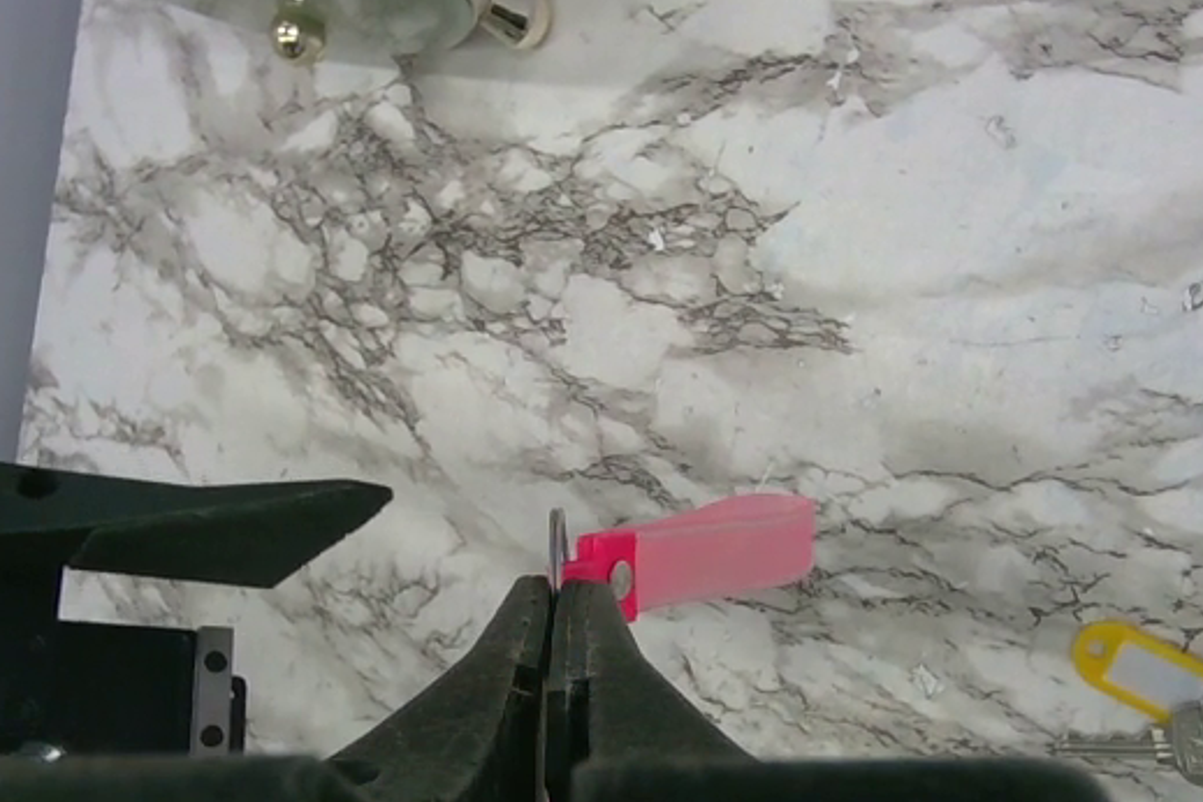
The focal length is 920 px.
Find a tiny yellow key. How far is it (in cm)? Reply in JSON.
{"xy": [1136, 668], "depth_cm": 27.3}
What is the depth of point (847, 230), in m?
0.32
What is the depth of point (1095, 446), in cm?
28.0
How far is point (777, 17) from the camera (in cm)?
33.2
